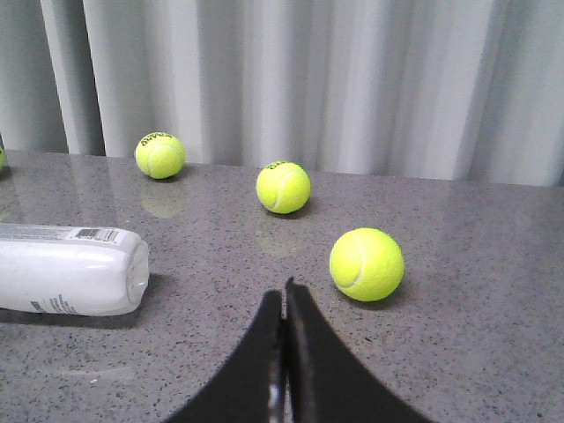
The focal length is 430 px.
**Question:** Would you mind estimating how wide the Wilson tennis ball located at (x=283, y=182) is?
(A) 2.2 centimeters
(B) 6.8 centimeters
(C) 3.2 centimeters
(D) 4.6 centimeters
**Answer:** (B) 6.8 centimeters

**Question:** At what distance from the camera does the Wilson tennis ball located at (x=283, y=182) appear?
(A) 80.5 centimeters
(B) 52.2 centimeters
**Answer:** (B) 52.2 centimeters

